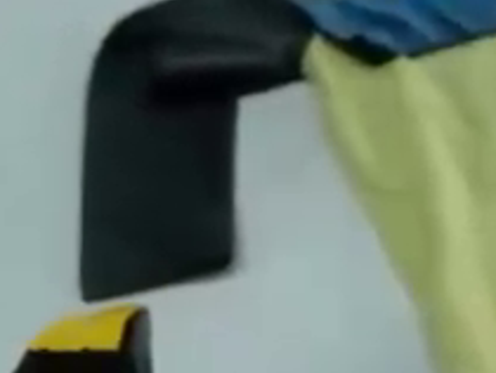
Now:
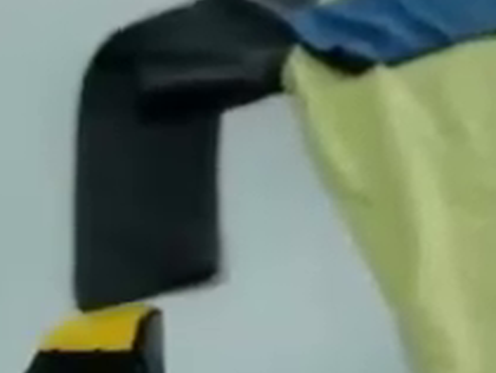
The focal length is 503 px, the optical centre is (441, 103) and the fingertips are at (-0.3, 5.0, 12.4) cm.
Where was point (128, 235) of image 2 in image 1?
[138, 224]
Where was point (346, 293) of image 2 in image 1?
[367, 287]
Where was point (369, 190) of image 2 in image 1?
[391, 181]
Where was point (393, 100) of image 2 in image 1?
[415, 92]
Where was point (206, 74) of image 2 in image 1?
[224, 59]
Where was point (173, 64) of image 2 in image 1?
[189, 49]
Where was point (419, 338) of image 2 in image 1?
[442, 334]
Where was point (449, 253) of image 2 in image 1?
[473, 248]
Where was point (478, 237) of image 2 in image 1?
out of view
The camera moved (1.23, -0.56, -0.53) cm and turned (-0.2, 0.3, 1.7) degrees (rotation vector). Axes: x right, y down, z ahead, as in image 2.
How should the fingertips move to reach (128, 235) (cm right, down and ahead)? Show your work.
In image 1: (138, 224)
Lens distortion: too large to triangulate
Estimated depth ≈ 21.9 cm
Right of the camera ≈ -16.4 cm
Down from the camera ≈ 6.9 cm
From the fingertips = (right, down, depth) - fingertips = (-16.4, 6.9, 21.9) - (-0.3, 5.0, 12.4) = (-16.1, 1.9, 9.5) cm
If I closed now, would that point be between the fingertips? no
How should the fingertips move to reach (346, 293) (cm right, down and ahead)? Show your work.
In image 1: (367, 287)
Lens distortion: too large to triangulate
Estimated depth ≈ 22.1 cm
Right of the camera ≈ -4.5 cm
Down from the camera ≈ 8.9 cm
From the fingertips = (right, down, depth) - fingertips = (-4.5, 8.9, 22.1) - (-0.3, 5.0, 12.4) = (-4.2, 3.9, 9.7) cm
If I closed now, would that point be between the fingertips? no
